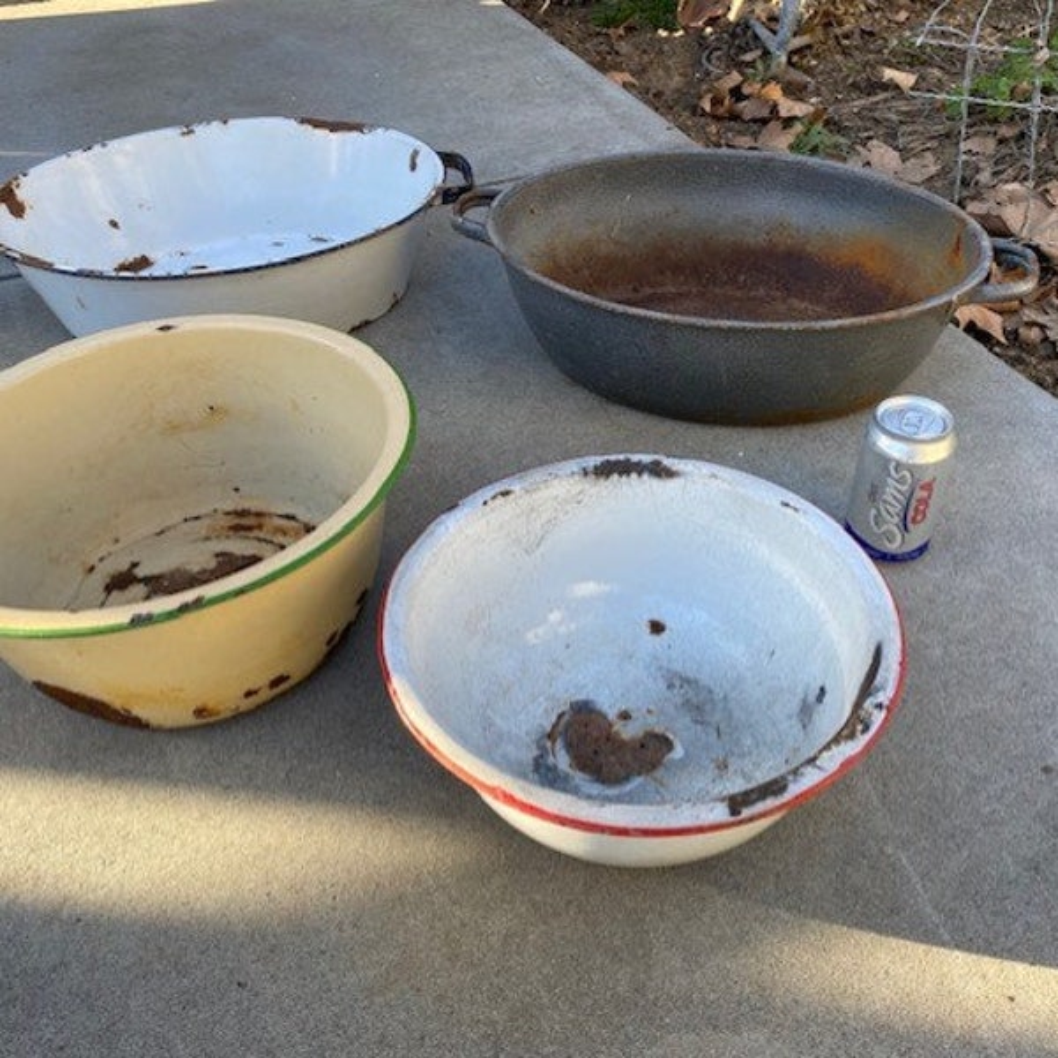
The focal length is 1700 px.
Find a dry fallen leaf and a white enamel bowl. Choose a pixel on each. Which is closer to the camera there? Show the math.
Dry fallen leaf: pixel (898, 163), depth ≈ 188.1 cm
White enamel bowl: pixel (640, 653), depth ≈ 118.4 cm
Depths: 118.4 < 188.1
Closer: white enamel bowl
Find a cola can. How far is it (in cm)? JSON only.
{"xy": [900, 476], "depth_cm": 119.9}
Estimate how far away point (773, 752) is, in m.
1.11
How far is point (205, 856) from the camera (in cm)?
110.7
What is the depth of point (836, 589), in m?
1.10
